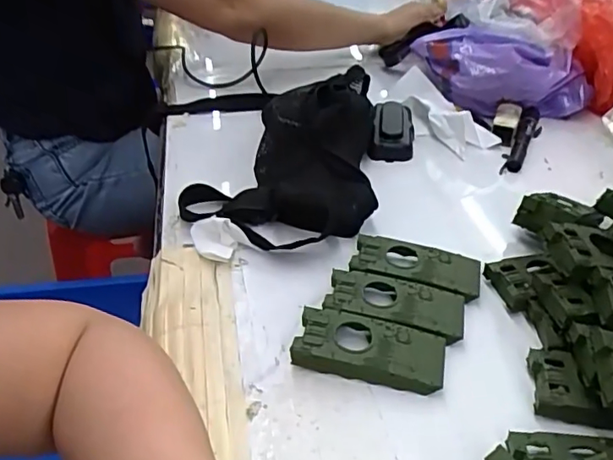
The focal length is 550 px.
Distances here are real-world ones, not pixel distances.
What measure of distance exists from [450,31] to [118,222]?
60.2 cm

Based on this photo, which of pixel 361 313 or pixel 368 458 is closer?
pixel 368 458

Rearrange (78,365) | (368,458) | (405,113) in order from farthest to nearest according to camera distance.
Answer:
1. (405,113)
2. (368,458)
3. (78,365)

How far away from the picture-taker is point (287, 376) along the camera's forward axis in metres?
0.389

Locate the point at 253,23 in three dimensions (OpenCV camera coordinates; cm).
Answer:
(-6.6, -25.5, 68.3)

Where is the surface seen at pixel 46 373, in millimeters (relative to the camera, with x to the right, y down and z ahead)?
(-140, 77, 299)

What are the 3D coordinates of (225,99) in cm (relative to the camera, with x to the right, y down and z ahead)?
(-10.4, -16.8, 71.0)

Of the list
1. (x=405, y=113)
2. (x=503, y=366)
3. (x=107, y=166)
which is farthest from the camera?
(x=107, y=166)

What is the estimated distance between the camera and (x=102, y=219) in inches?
36.60

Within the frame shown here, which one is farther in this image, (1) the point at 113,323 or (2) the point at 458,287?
(2) the point at 458,287

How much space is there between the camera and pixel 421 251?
471 millimetres

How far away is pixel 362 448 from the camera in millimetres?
345

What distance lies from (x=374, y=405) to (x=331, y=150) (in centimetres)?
23.2

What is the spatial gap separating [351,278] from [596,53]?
472mm

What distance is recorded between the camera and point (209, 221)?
501 millimetres

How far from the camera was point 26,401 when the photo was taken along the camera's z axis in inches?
11.40

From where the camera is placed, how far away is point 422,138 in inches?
26.02

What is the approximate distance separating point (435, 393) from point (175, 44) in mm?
686

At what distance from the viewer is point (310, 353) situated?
15.01 inches

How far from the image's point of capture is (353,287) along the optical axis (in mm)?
430

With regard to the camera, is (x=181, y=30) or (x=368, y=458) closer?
(x=368, y=458)

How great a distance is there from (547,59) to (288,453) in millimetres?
543

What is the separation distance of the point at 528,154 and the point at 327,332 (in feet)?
1.180
